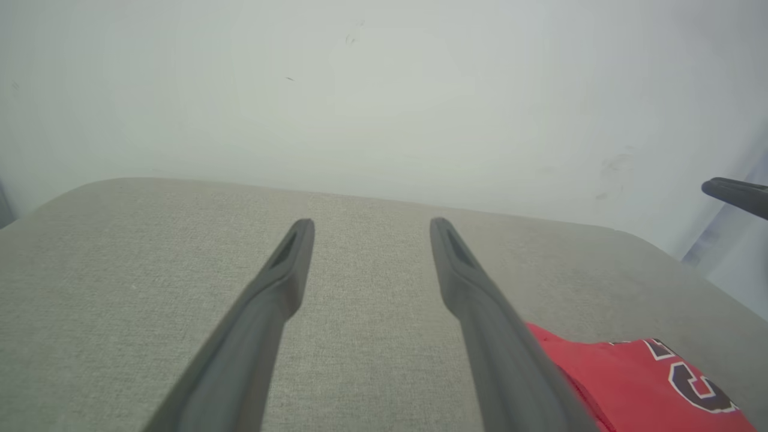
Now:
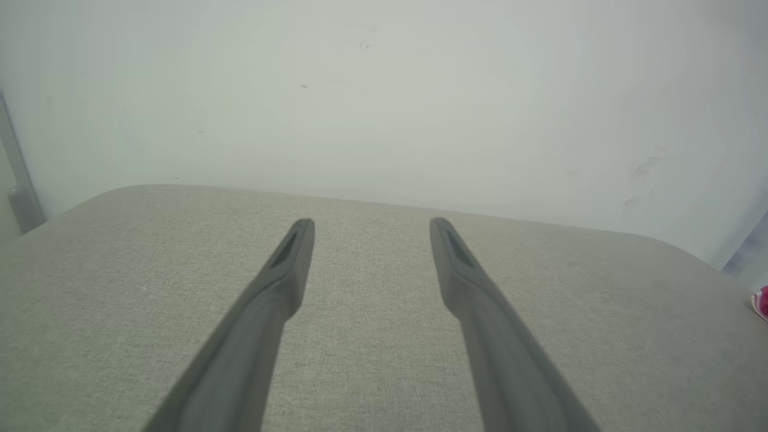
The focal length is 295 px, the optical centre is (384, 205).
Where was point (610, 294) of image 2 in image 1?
[582, 285]
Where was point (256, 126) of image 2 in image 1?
[238, 118]
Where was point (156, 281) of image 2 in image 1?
[145, 279]
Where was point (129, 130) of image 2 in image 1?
[103, 120]
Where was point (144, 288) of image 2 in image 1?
[133, 286]
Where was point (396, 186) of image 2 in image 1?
[381, 180]
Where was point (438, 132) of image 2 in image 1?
[422, 127]
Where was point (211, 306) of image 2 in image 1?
[204, 303]
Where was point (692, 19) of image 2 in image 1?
[663, 24]
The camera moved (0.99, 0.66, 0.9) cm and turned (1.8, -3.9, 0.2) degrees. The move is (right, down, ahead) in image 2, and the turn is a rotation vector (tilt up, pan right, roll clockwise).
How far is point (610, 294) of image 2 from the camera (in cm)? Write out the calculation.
Same point in image 1: (582, 285)
Lens distortion: small
Corrected for the turn = (582, 285) rotated by (-1.8, 3.9, -0.2) degrees = (615, 299)
Parallax in x = 615 - 610 = 5 px, too small to triangulate
Estimated depth ≈ 35.6 cm
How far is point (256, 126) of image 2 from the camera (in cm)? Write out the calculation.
Same point in image 1: (238, 118)
Lens distortion: small
Corrected for the turn = (238, 118) rotated by (-1.8, 3.9, -0.2) degrees = (263, 131)
Parallax in x = 263 - 256 = 7 px, too small to triangulate
Estimated depth ≈ 59.6 cm
